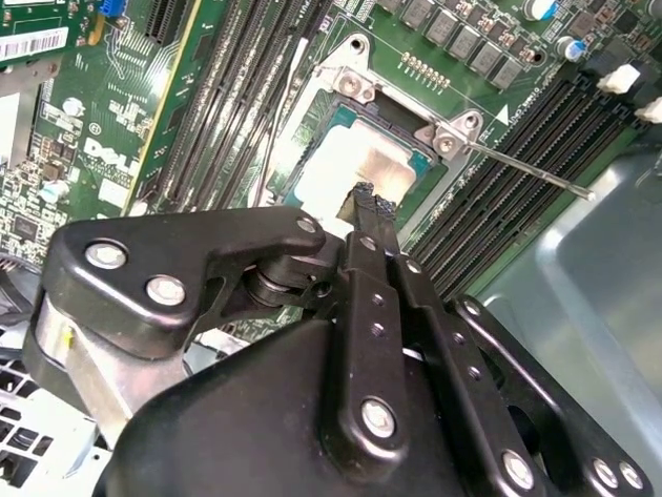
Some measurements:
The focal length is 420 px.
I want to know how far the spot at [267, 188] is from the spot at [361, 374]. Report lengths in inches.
5.4
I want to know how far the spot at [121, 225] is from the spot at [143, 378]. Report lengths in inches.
1.1
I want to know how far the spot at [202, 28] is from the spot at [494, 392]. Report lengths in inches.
5.5
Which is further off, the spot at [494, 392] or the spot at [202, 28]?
spot at [202, 28]
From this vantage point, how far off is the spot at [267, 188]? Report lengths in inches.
7.6
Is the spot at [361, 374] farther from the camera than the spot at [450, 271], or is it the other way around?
spot at [450, 271]
